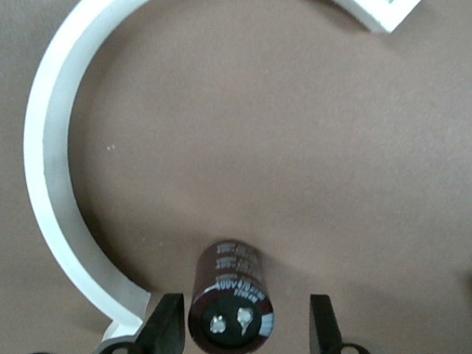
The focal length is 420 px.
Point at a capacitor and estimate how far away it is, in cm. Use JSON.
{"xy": [233, 299], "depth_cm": 14.0}
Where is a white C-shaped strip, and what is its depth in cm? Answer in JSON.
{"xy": [63, 126], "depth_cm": 15.7}
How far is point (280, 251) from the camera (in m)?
0.188
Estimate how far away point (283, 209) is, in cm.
18.5
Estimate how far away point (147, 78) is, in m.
0.168
